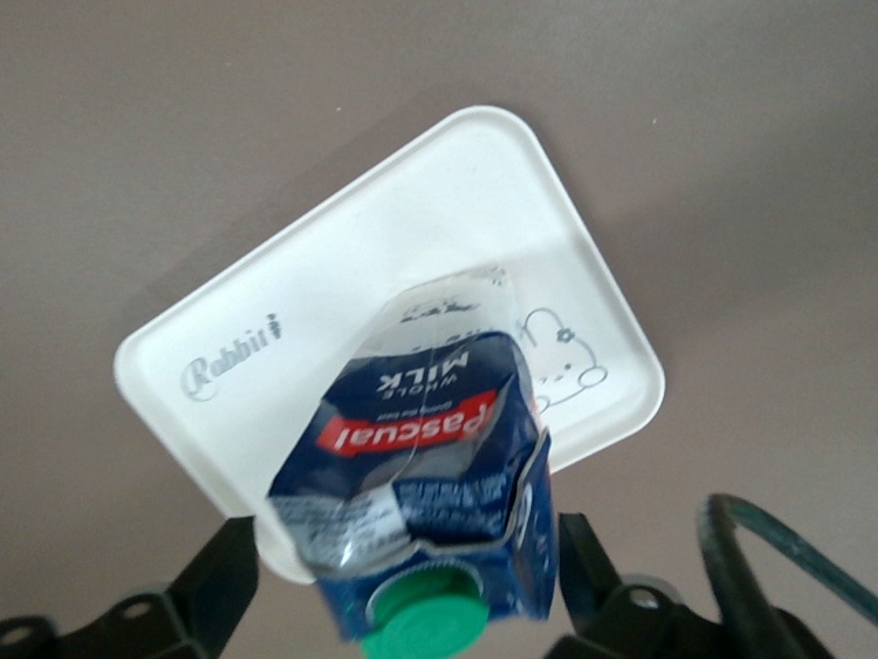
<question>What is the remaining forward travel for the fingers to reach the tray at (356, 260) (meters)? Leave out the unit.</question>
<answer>0.159</answer>
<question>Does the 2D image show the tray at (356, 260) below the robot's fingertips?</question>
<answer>no</answer>
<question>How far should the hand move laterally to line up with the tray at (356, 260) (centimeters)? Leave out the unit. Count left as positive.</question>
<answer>3.8</answer>
